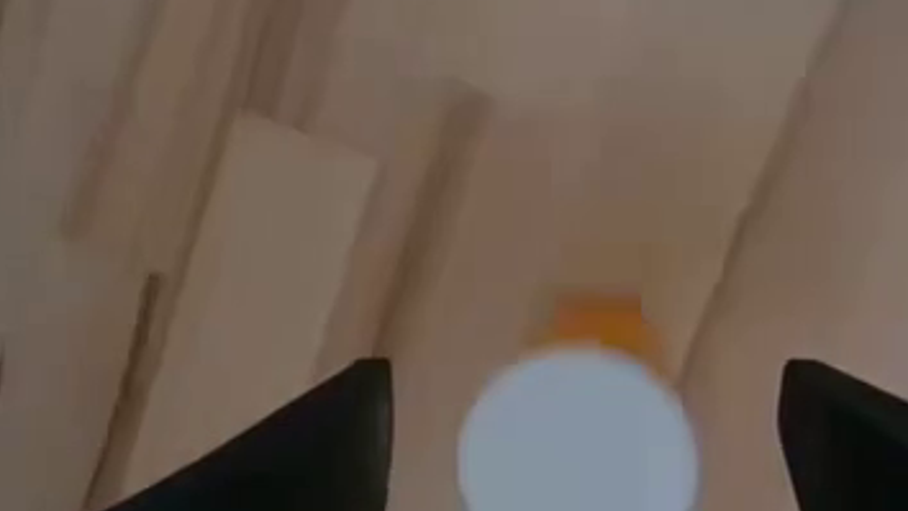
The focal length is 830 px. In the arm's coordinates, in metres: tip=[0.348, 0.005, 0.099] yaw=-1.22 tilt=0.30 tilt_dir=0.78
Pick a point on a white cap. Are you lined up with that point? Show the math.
White cap: pixel (578, 440)
Where the gripper would land: (610, 344)
Error right in the picture ~ -0.007 m
Error up in the picture ~ -0.018 m
Picture right, in the arm's axes = (cos(yaw), sin(yaw)) = (cos(-1.22), sin(-1.22)) = (0.344, -0.939)
Picture up, in the arm's axes = (-sin(yaw), cos(yaw)) = (0.939, 0.344)
Move = error right * picture right + error up * picture up = -0.007 * (0.344, -0.939) + (-0.018) * (0.939, 0.344) = (-0.019, 0.000) m
New position = tip + move = (0.348, 0.005) + (-0.019, 0.000) = (0.329, 0.005) m
Length of the move = sqrt((-0.019)**2 + 0.000**2) = 0.019 m
Lined up (within 0.02 m)? 0.019 < 0.02, so yes
